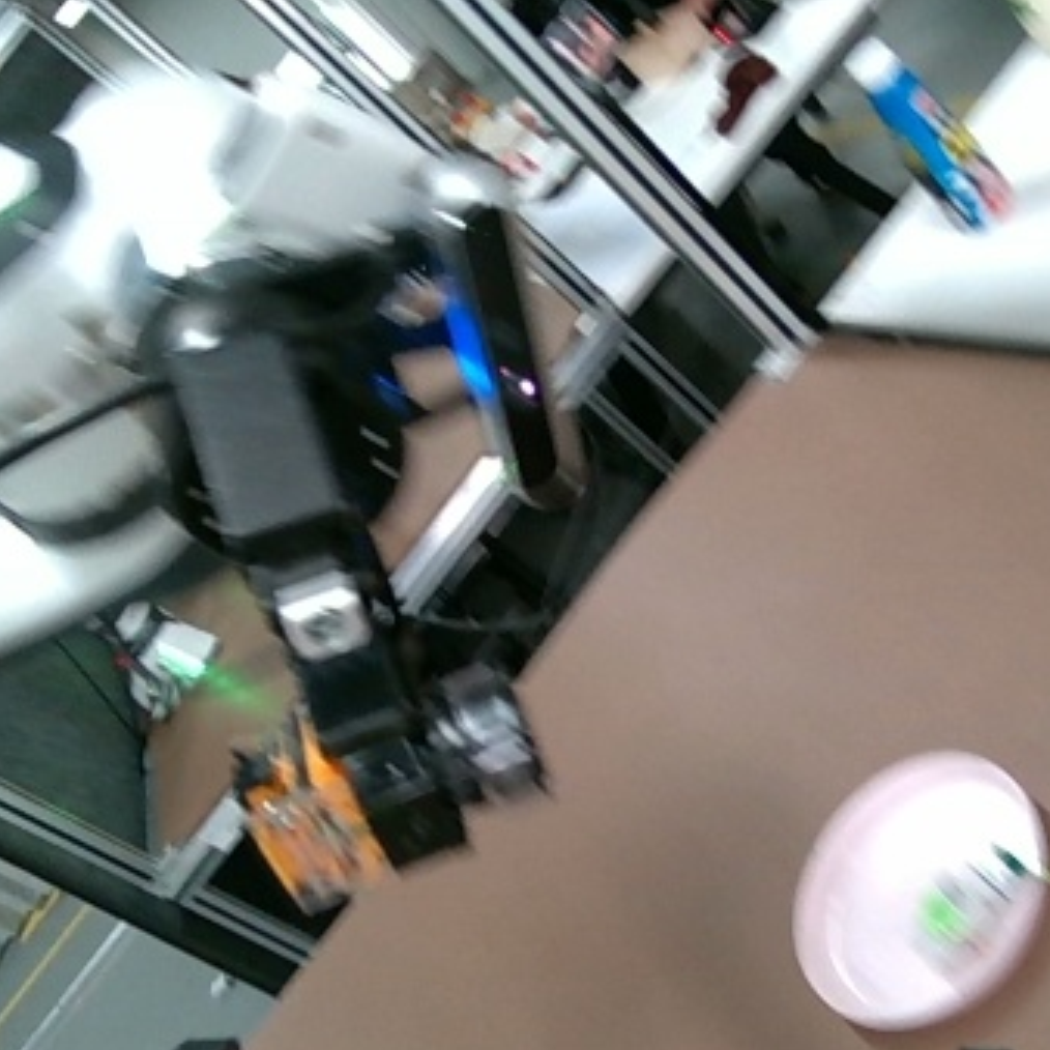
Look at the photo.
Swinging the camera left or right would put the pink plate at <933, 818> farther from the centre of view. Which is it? left
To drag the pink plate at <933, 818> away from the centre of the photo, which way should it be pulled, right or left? right
